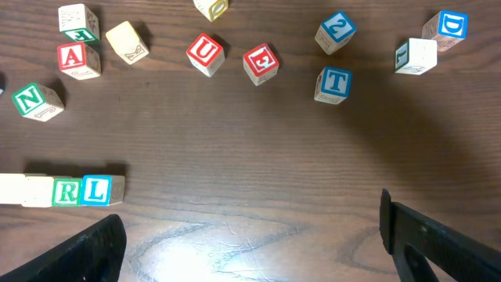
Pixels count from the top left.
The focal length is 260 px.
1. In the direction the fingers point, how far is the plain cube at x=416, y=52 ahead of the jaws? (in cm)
22.0 cm
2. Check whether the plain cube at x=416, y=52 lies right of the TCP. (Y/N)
Y
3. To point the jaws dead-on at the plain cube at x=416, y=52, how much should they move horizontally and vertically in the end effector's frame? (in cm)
18.3 cm right and 4.4 cm up
